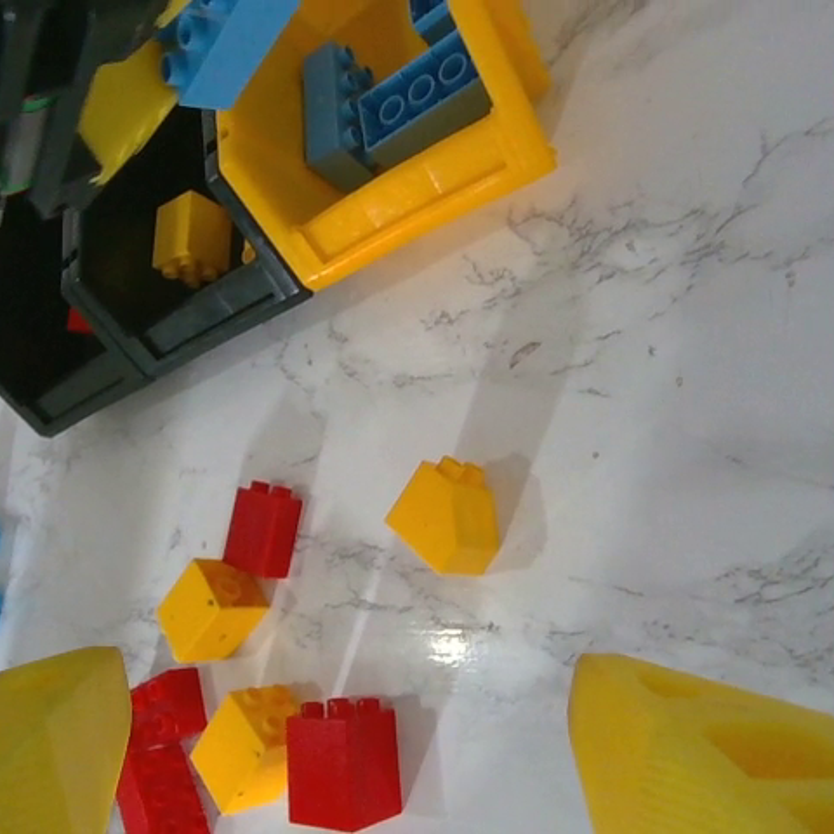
If I'm looking into the lens and want the red lego at (x=343, y=754) moved next to the yellow brick at (x=212, y=608), do I move it to my left or right? right
Turn the image a quarter turn counterclockwise. Which of the yellow lego at (x=443, y=513) or the red lego at (x=343, y=754) would then be further left? the yellow lego
From the camera's view, to catch the yellow brick at (x=212, y=608) before it topples sideways into the yellow lego at (x=443, y=513), put the support on its right or left side? right
